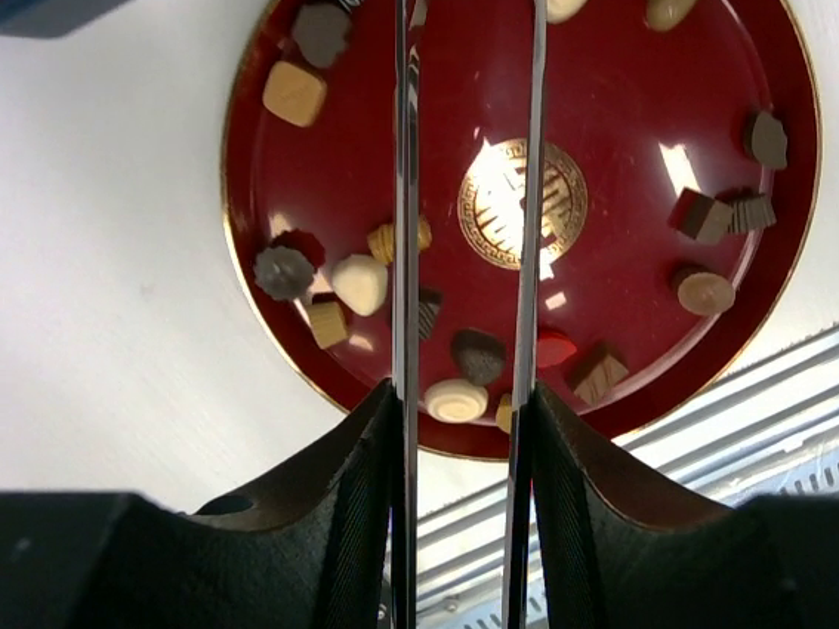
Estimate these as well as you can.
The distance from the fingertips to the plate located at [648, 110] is 218 mm.
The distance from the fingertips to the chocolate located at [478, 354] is 183 mm.
